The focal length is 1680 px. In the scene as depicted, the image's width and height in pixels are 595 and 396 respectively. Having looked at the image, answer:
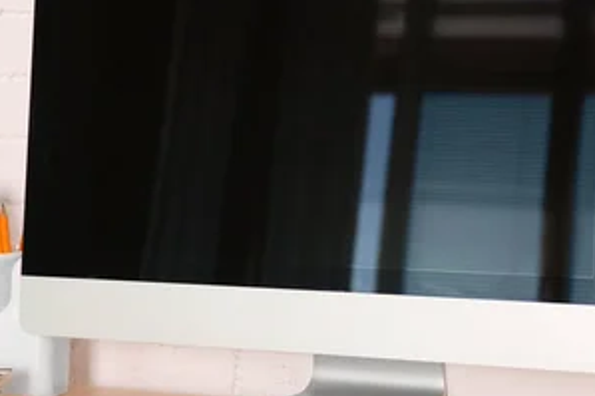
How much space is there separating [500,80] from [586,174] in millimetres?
134

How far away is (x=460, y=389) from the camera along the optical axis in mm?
1998

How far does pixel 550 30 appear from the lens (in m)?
1.72

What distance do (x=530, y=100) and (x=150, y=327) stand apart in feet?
1.62

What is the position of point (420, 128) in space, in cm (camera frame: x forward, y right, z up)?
(177, 13, 7)

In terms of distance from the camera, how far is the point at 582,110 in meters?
1.71

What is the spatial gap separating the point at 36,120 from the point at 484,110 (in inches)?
21.3

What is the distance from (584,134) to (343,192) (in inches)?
10.6

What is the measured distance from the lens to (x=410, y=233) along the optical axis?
177 centimetres

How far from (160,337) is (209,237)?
125mm

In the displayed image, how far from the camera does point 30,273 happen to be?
6.38ft

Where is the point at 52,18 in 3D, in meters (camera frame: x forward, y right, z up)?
(1.96, -0.29, 0.21)

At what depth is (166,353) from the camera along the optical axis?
2.16 m

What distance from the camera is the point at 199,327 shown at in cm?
185

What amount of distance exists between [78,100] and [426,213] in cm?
45

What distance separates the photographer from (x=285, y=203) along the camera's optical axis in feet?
6.00

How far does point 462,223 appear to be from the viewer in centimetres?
175

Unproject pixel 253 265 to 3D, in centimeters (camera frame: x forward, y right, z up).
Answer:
(184, -5, -7)
